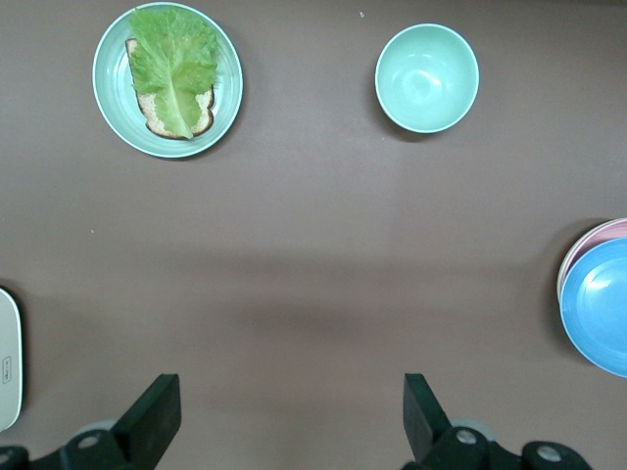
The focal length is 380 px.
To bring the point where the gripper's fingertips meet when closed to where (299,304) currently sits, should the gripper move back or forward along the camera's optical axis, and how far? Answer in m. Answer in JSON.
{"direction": "forward", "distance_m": 0.411}

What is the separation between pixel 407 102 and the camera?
529 millimetres

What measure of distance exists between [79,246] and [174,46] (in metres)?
0.318

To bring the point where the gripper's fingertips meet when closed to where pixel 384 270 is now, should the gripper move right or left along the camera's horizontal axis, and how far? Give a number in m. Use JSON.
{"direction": "right", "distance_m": 0.112}

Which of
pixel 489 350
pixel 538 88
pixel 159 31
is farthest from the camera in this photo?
pixel 489 350

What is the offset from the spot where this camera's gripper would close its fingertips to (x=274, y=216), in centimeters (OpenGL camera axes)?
(-5.1, 9.5, -39.3)

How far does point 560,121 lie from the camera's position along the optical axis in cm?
54.8

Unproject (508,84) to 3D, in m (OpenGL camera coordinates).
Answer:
(0.275, 0.222, -0.539)

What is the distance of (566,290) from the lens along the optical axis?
1.854 feet

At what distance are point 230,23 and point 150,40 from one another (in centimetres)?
11.0

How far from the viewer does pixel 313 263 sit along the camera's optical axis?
0.567 meters

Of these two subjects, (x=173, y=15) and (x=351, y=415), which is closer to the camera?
(x=173, y=15)

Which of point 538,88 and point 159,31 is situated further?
point 538,88

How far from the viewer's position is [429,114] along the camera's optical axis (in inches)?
20.84

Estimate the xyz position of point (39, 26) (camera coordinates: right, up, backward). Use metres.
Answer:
(-0.379, 0.291, -0.517)

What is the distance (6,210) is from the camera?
54.9 cm

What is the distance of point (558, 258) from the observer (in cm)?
57.6

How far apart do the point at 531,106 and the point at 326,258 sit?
369 millimetres

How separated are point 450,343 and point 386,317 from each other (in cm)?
11.0

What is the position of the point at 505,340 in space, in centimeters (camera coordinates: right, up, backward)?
(29.6, -15.8, -59.2)

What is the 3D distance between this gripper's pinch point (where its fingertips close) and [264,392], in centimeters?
47.1

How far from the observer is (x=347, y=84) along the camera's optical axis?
535 mm

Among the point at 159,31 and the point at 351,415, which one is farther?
the point at 351,415

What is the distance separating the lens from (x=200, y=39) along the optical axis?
19.67 inches

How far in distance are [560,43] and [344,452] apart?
0.697 metres

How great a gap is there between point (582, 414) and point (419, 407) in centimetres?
67.1

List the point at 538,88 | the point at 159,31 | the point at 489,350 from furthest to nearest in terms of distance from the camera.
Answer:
the point at 489,350, the point at 538,88, the point at 159,31
